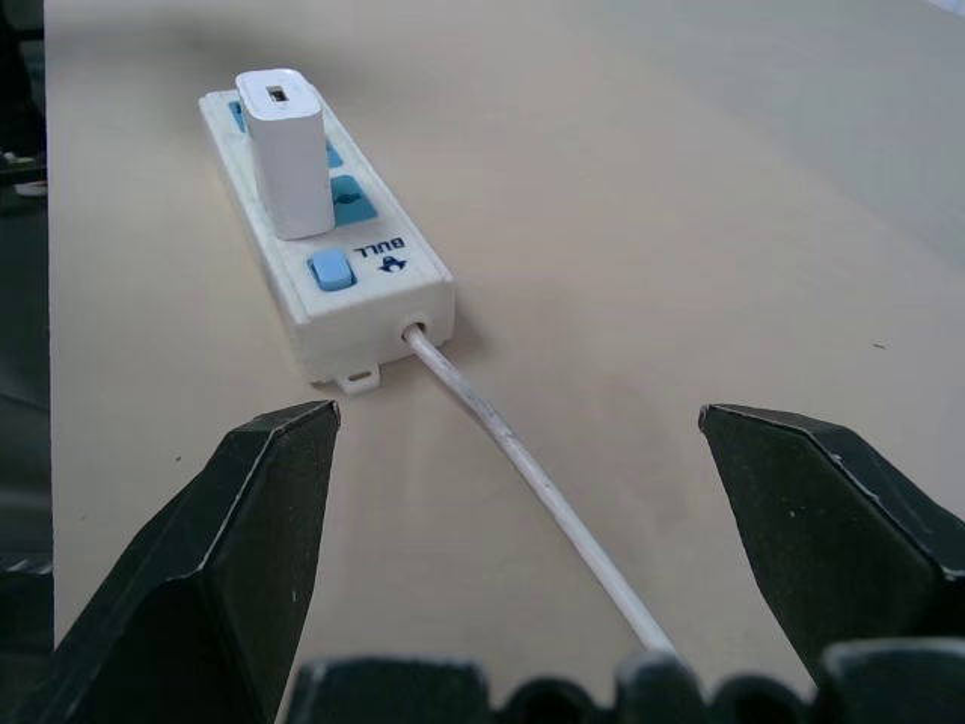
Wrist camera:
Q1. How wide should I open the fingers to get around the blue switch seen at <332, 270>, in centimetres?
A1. About 1.3 centimetres across.

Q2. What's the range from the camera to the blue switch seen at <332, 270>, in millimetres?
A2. About 188 millimetres.

